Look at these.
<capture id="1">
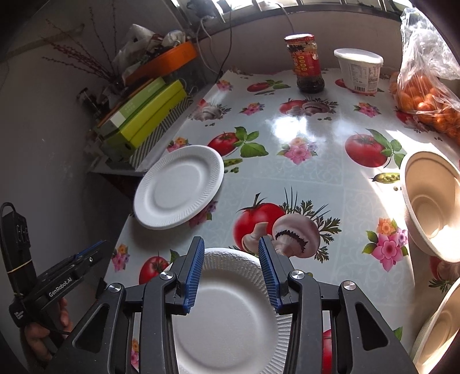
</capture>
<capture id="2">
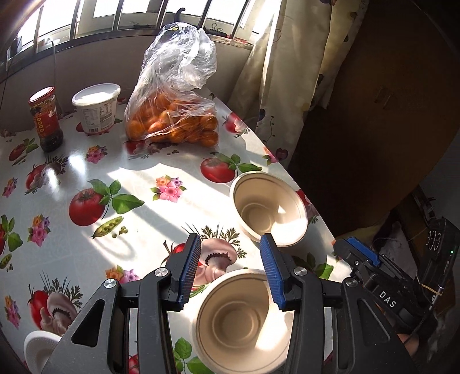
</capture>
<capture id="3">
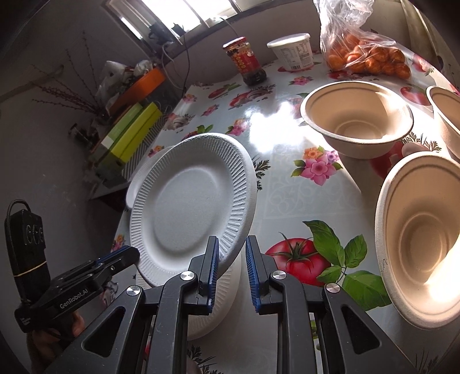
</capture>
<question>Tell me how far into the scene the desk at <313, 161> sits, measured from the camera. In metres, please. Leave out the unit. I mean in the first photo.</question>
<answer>0.217</answer>
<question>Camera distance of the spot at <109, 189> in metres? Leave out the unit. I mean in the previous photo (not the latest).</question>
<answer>0.239</answer>
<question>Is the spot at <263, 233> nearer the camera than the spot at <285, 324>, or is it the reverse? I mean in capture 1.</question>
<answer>spot at <285, 324></answer>
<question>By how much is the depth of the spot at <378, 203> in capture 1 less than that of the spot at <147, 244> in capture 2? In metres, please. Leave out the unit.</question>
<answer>0.065</answer>
